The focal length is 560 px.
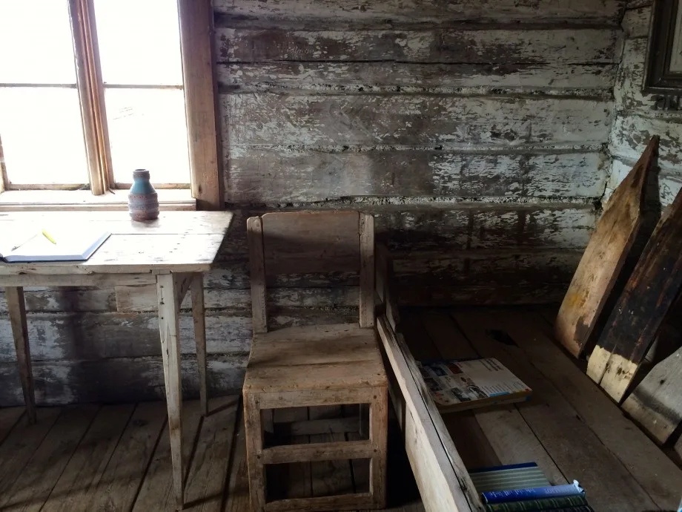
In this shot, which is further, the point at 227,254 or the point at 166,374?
the point at 227,254

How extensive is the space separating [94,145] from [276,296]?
97 centimetres

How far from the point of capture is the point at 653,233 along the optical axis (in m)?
1.85

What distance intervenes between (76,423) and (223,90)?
1583mm

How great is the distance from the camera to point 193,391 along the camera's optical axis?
2.62 metres

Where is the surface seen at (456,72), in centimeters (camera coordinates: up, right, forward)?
(71, 45, 216)

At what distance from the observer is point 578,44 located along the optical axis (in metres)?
2.15

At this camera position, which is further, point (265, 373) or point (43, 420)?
point (43, 420)

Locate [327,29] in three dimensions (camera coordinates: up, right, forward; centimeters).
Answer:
(85, -5, 210)

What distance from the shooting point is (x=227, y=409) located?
8.39 ft

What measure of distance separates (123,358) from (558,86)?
7.19ft

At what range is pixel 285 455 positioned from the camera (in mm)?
1836

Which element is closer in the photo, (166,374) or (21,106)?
(166,374)

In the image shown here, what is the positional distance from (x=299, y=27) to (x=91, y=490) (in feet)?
6.22

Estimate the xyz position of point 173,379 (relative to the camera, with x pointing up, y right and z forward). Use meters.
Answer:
(-0.40, -0.55, 1.83)

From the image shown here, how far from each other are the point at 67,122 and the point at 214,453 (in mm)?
1491

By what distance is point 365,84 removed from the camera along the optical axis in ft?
7.10

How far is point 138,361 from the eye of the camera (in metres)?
2.54

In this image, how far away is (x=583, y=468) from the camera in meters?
1.50

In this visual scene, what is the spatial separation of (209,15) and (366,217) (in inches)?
37.1

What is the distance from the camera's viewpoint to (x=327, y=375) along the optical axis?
1806 mm
